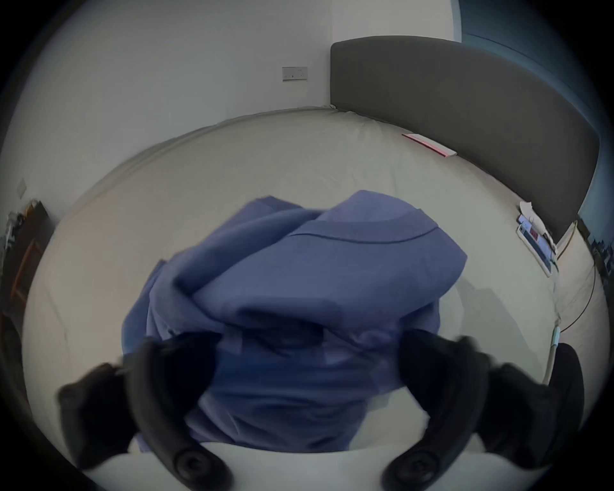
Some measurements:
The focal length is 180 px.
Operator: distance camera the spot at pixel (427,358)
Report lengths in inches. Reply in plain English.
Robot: I'd estimate 2.4 inches.
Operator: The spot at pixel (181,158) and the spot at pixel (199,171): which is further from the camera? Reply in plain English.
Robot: I think the spot at pixel (181,158).
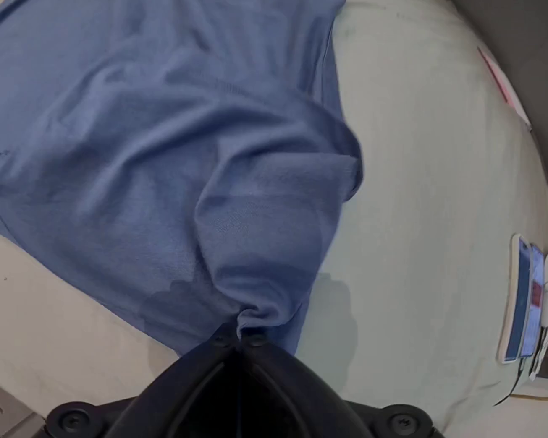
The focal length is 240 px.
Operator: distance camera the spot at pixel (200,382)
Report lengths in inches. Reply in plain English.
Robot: I'd estimate 2.5 inches.
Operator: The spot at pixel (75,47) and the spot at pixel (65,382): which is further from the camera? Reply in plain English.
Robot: I think the spot at pixel (75,47).
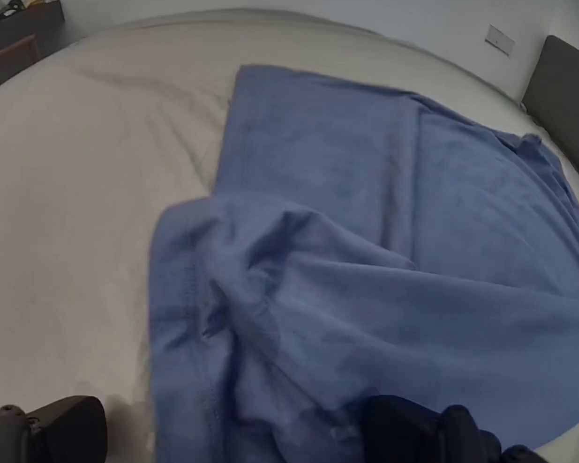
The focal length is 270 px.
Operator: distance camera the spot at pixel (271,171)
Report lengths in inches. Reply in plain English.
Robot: I'd estimate 6.7 inches.
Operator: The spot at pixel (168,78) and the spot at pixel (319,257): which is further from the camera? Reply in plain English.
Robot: I think the spot at pixel (168,78).
